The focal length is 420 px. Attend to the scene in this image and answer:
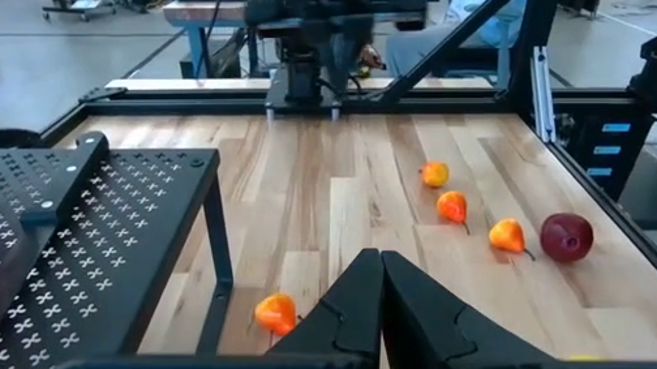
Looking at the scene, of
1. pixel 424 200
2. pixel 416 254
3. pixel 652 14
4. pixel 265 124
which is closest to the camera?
pixel 416 254

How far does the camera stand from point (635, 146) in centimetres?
72.7

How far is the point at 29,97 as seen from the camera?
3.03 m

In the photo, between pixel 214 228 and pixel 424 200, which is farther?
pixel 424 200

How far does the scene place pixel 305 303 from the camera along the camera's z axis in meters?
0.36

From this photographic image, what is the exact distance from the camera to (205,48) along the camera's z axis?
1.77 m

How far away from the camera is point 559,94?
73.2 cm

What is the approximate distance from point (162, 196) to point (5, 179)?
0.345ft

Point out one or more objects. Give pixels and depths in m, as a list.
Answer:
- dark red fruit [567,237]: 0.381 m

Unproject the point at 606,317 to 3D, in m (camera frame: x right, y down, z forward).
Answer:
(0.236, 0.113, 0.343)

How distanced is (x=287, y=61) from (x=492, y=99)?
0.35 metres

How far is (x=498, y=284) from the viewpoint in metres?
0.38

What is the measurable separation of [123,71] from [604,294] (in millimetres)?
3796

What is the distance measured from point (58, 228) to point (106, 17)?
5.88 metres

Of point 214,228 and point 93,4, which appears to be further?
point 93,4

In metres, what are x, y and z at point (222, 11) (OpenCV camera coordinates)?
(-0.415, -0.678, 1.694)

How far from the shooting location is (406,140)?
0.64m

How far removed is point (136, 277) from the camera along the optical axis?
0.662 ft
